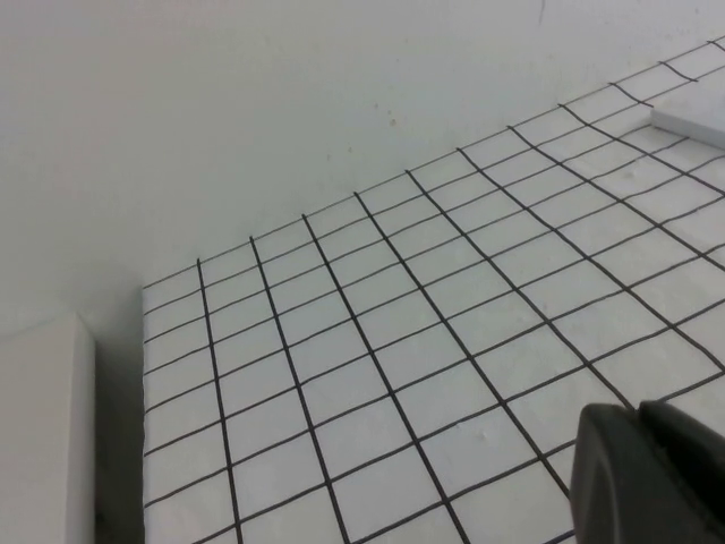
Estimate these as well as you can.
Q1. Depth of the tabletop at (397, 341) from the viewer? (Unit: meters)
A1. 0.435 m.

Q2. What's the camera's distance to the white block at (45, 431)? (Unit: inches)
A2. 18.9 in.

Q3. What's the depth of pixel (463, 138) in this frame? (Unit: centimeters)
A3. 63.1 cm.

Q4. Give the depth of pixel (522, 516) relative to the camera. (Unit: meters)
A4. 0.306 m.

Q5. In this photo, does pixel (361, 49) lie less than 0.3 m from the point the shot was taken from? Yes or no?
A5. No.

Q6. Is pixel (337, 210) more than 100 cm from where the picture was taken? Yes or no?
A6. No.

